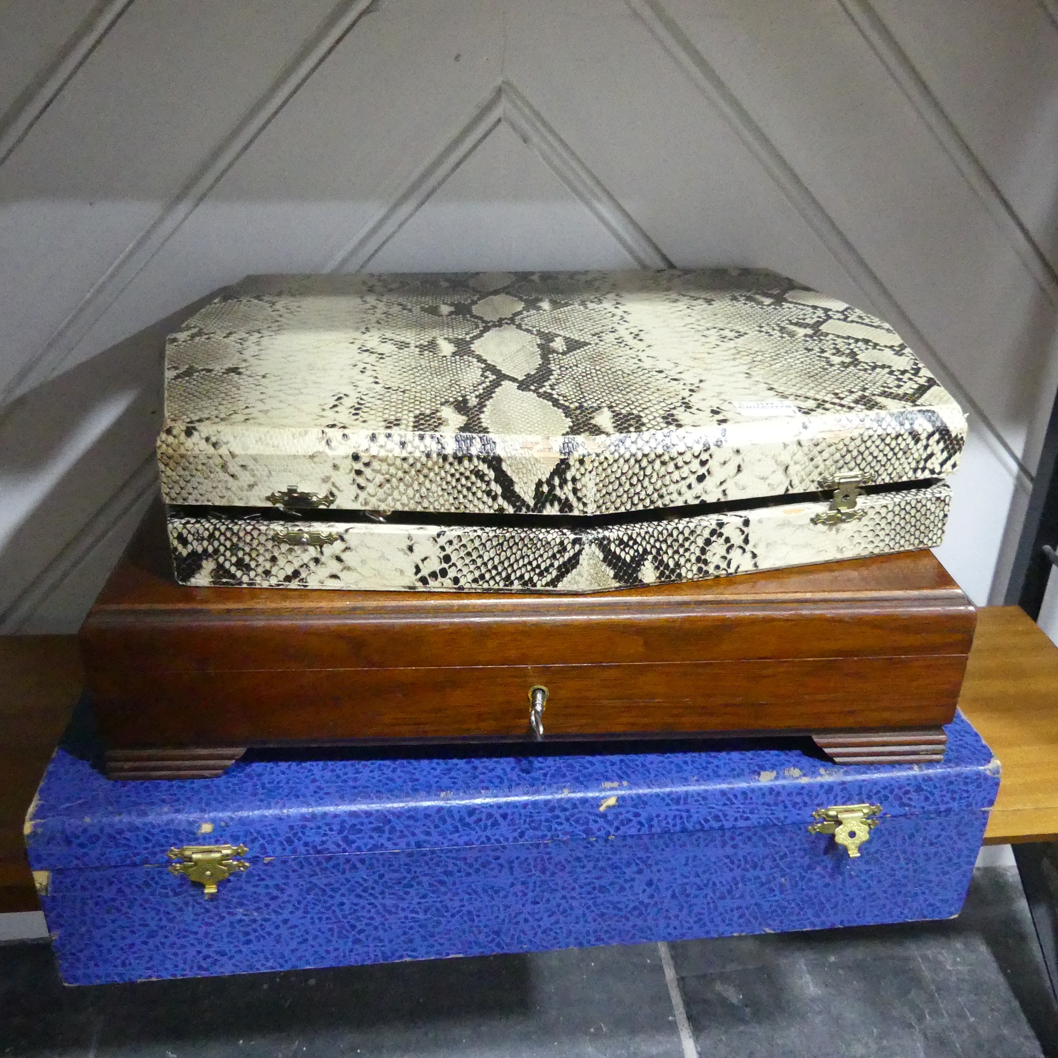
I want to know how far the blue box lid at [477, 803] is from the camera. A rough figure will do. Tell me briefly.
Roughly 27 inches.
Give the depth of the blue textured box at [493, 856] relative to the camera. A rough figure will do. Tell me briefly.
28 inches.
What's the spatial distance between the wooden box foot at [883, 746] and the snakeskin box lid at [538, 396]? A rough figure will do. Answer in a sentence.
My estimate is 10 inches.
